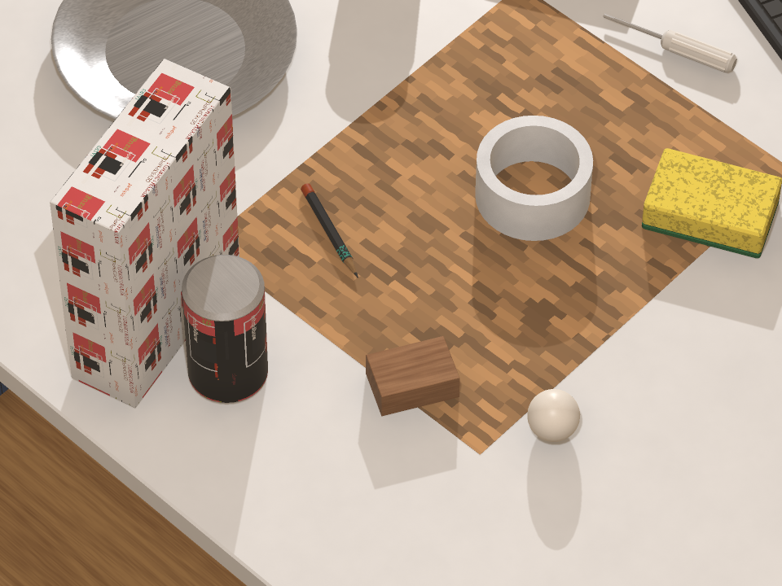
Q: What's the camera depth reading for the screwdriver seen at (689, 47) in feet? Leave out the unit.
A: 9.6
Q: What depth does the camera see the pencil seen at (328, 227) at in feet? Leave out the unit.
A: 9.3
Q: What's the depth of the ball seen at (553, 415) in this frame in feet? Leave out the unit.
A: 8.8
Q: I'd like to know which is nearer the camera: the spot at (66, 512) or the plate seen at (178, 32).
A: plate seen at (178, 32)
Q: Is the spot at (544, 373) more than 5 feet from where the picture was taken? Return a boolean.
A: true
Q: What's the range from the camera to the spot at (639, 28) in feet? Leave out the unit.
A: 9.7
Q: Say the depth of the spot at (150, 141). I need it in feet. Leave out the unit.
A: 8.5
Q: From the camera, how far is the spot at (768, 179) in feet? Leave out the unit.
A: 9.3
